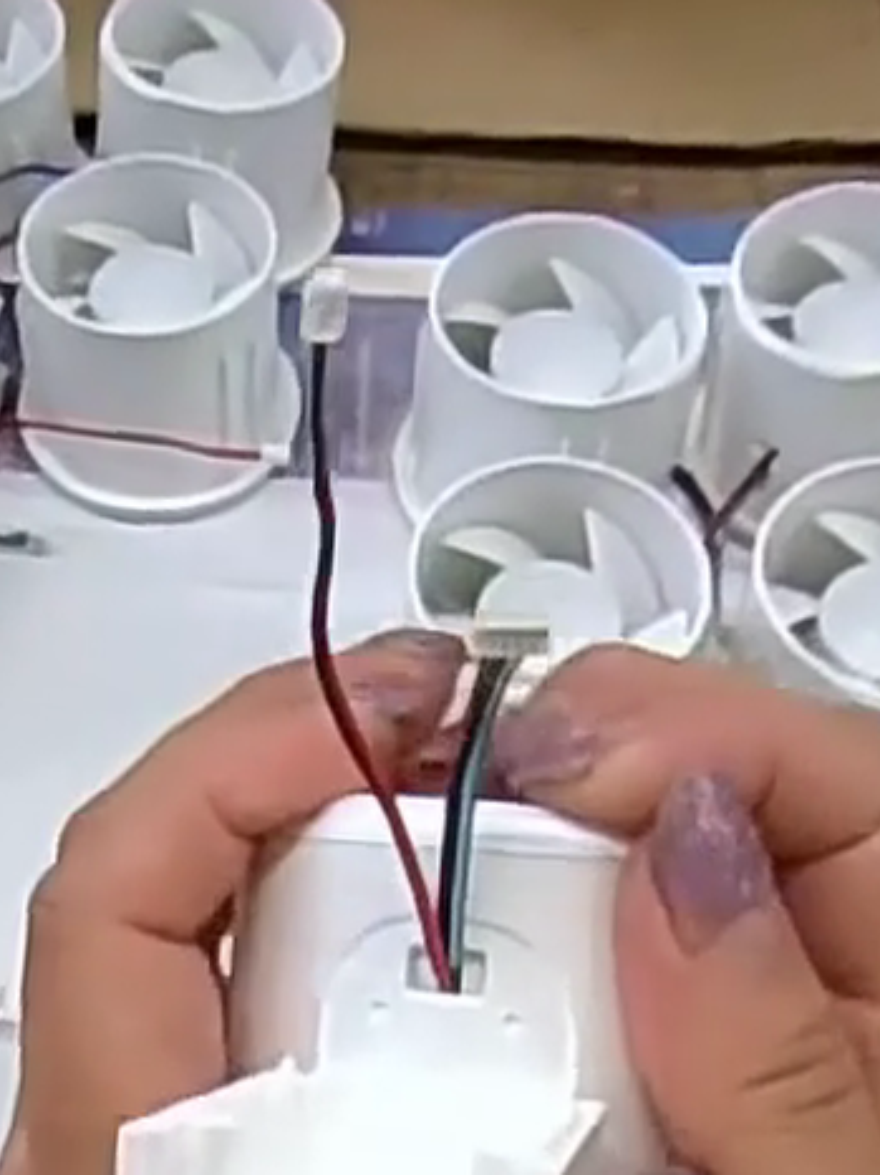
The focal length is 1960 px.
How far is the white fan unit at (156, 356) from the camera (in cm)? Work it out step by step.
Edge pixels: (158, 153), (158, 521)
Real size ~ 7.5 cm
Size in the image = 521 - 153 = 368 px
Distance = focal length * real size / size in the image = 1960 * 7.5 / 368 = 39.9 cm
